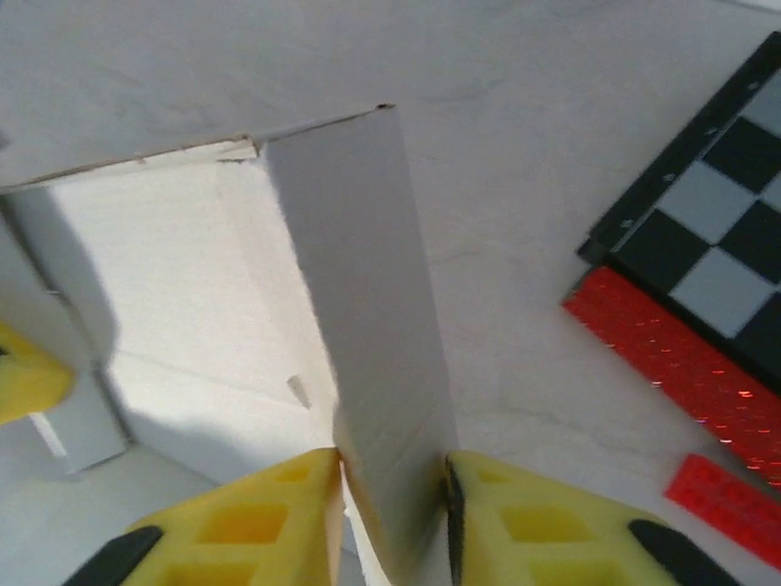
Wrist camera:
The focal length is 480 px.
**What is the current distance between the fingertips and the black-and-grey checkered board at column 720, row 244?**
28.2 cm

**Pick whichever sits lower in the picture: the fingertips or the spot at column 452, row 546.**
the spot at column 452, row 546

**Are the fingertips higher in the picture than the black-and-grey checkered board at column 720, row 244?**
no

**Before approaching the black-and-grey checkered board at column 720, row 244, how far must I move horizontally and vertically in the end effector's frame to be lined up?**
19.7 cm to the right, then 2.6 cm down

